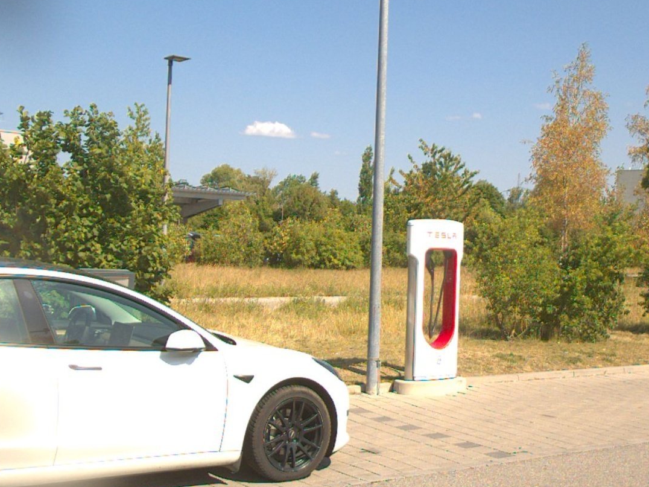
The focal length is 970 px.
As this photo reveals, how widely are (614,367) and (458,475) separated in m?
6.52

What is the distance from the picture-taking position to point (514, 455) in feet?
25.5

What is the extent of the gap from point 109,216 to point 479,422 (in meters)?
4.64

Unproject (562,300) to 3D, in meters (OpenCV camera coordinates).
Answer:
(3.70, 0.84, 15.00)

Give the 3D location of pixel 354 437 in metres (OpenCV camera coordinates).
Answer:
(0.22, 1.39, 7.28)

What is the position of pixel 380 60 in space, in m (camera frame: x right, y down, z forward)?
(0.60, -1.85, 10.28)

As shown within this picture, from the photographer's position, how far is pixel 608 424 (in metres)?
9.19

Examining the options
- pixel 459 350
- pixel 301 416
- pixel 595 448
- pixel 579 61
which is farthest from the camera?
pixel 579 61

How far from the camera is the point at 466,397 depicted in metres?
10.4

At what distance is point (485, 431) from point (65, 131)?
5.64 m

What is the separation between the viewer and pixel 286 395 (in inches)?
264

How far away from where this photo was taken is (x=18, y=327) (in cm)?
584

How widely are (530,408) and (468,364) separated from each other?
2.20 m

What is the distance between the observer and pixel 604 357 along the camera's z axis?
1348 centimetres

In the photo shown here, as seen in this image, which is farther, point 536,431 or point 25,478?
point 536,431

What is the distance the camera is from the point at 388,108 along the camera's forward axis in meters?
10.4

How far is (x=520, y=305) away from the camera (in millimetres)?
14887

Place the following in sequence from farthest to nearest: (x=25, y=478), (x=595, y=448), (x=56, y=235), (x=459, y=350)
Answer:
(x=459, y=350) > (x=56, y=235) > (x=595, y=448) > (x=25, y=478)

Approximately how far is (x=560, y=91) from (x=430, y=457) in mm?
34404

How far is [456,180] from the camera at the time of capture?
42128 mm

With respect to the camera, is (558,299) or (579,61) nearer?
(558,299)

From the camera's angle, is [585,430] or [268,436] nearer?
[268,436]

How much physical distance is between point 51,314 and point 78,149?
240 inches
